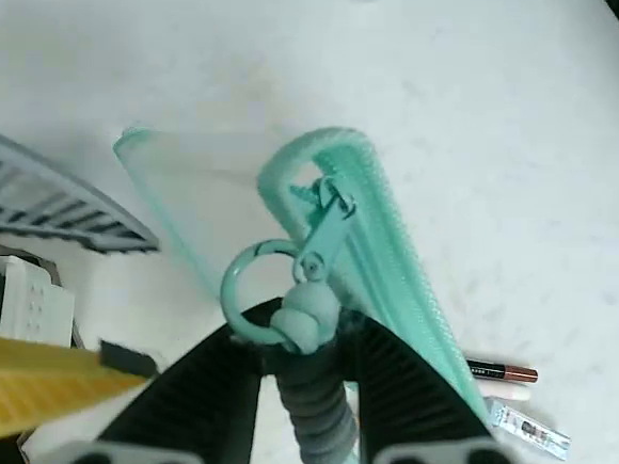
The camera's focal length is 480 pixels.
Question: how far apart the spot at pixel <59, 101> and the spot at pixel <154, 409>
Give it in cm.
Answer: 31.7 centimetres

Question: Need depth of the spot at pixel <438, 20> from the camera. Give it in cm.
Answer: 40.4 centimetres

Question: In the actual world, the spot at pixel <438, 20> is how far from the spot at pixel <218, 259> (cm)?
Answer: 27.0 centimetres

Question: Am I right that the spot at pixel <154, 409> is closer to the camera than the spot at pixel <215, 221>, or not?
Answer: yep

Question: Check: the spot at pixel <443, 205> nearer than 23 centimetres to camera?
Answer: nope

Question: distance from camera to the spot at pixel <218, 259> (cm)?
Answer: 33.4 centimetres

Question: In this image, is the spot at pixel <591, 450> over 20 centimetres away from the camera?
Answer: yep

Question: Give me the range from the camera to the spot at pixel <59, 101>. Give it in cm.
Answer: 34.4 centimetres

